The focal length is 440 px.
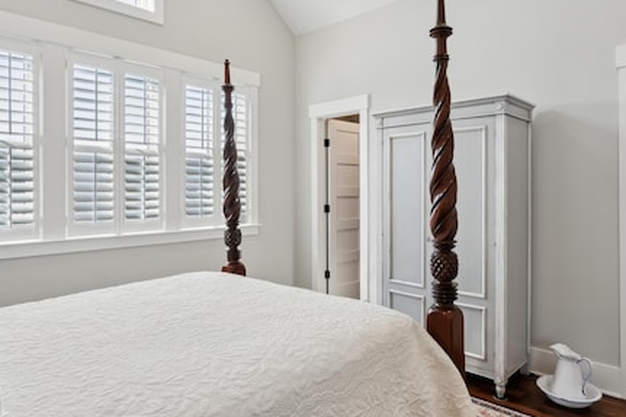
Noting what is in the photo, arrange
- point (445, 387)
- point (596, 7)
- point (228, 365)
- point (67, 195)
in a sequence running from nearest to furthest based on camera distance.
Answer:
point (228, 365) → point (445, 387) → point (596, 7) → point (67, 195)

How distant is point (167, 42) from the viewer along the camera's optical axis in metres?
3.79

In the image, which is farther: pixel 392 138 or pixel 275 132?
pixel 275 132

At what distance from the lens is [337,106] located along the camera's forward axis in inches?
173

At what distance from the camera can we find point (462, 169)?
2.98m

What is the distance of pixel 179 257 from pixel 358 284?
2.10 m

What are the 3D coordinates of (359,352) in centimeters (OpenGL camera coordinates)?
(17, -51, -158)

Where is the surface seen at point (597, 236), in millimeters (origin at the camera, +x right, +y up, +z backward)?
(1900, -183, -2830)

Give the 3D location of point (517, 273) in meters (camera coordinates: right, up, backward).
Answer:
(1.40, -0.44, -2.94)

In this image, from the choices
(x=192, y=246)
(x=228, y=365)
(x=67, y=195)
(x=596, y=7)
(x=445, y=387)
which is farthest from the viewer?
(x=192, y=246)

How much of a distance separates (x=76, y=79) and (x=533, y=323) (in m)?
3.78

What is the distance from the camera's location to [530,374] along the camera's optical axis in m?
3.10

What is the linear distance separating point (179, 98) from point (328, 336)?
116 inches

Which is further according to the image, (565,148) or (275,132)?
(275,132)

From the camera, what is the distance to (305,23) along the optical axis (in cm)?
459

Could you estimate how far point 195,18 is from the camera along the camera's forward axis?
3963mm

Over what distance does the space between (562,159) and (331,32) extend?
2.59 m

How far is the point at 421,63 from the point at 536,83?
101cm

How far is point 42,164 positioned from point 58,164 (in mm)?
97

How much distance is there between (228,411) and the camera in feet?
3.85

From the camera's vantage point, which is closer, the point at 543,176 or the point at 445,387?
the point at 445,387

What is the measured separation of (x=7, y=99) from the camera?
9.84 feet

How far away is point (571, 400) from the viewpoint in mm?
2564
